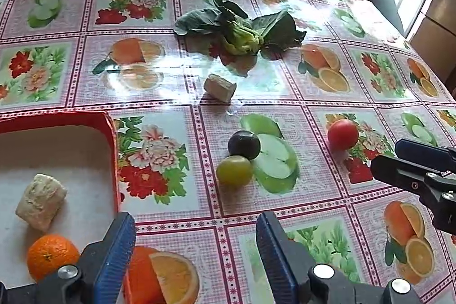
Edge to edge, how wide is the smooth round green fruit located at [234, 171]? Answer in a sentence.
Answer: The real-world width of the smooth round green fruit located at [234, 171] is close to 28 mm.
Where along the depth axis is the smooth round green fruit located at [234, 171], counting from the camera? Answer in a sentence.
Answer: The camera's distance to the smooth round green fruit located at [234, 171] comes out to 205 mm.
